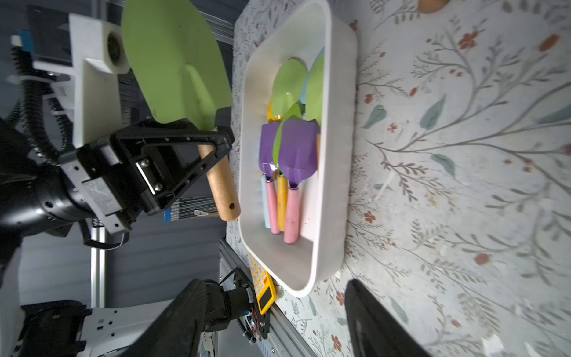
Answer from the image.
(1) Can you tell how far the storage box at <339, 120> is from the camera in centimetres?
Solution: Roughly 23.9 cm
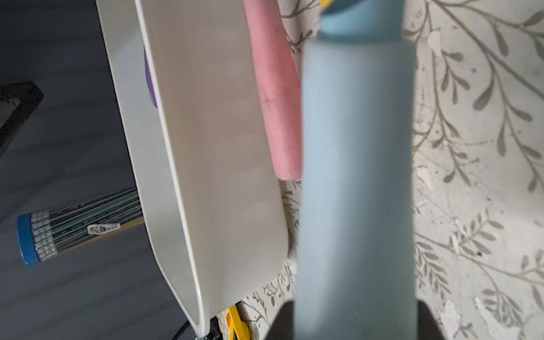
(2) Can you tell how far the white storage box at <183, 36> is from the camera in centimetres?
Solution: Roughly 23.7 cm
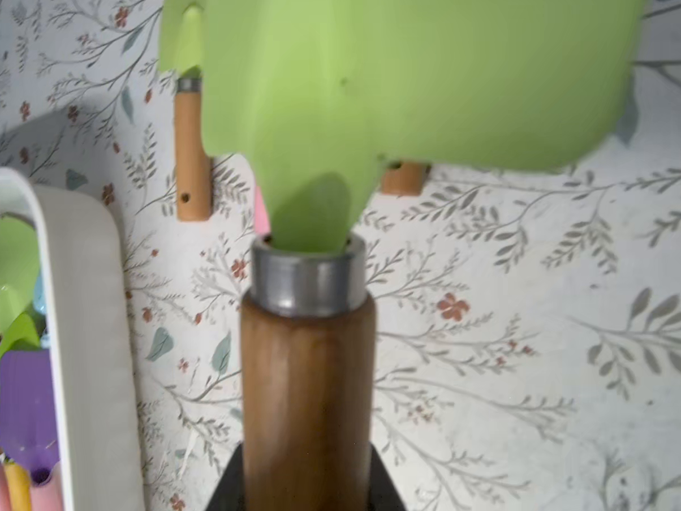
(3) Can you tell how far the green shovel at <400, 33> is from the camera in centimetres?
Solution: Roughly 5.7 cm
